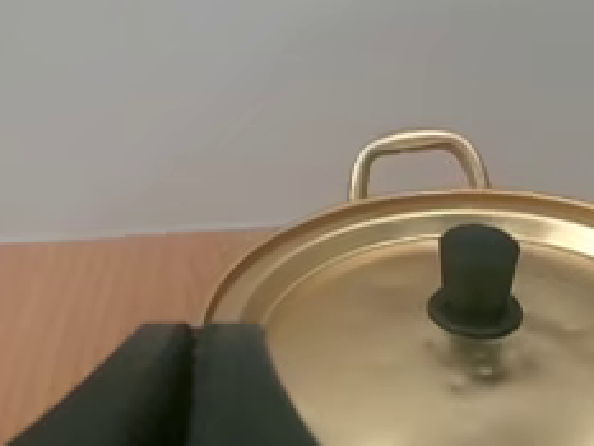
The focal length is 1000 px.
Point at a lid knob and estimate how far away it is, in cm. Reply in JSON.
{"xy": [472, 304], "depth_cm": 28.5}
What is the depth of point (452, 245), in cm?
28.5
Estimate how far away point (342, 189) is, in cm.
50.7
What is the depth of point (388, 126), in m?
0.493
